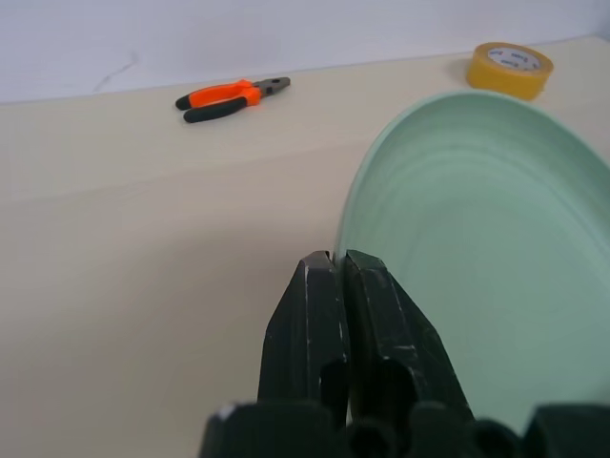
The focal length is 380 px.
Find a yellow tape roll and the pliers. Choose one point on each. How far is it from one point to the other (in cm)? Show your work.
Yellow tape roll: pixel (516, 71), depth ≈ 47.0 cm
Pliers: pixel (213, 102), depth ≈ 43.4 cm
Difference across the image ≈ 37.5 cm
Depth difference = 47.0 - 43.4 = 3.6 cm
Total distance = √(difference across the image² + depth difference²) = √(37.5² + 3.6²) = 37.7 cm
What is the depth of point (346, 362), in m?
0.063
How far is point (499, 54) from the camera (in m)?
0.500
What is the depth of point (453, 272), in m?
0.143
